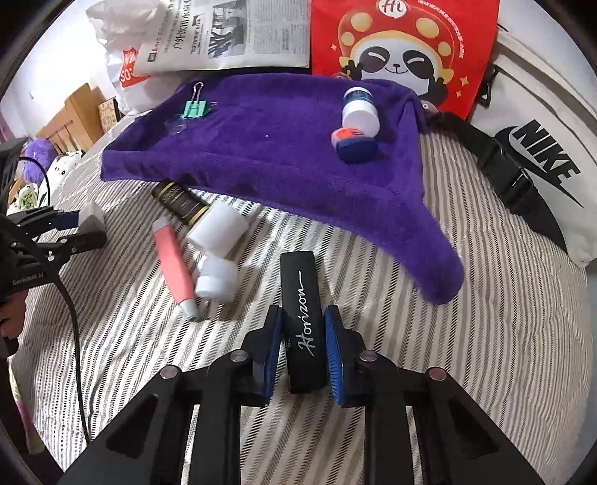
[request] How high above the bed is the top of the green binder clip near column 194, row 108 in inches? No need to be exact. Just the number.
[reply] 2
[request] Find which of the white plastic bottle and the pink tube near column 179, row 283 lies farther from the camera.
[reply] white plastic bottle
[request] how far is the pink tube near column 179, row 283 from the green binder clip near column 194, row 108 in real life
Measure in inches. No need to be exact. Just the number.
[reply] 10
